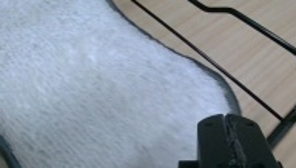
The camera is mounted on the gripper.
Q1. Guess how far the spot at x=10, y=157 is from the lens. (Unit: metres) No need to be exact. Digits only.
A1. 0.14

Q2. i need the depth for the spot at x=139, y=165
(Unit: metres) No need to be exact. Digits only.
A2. 0.13

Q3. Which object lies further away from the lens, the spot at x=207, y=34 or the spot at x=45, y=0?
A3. spot at x=207, y=34

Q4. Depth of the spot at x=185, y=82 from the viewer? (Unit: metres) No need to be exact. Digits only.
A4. 0.15

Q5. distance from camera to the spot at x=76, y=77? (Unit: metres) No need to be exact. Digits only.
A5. 0.15

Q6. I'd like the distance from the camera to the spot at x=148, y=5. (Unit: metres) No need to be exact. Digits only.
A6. 0.26

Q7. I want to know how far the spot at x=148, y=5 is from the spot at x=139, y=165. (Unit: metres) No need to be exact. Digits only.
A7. 0.15

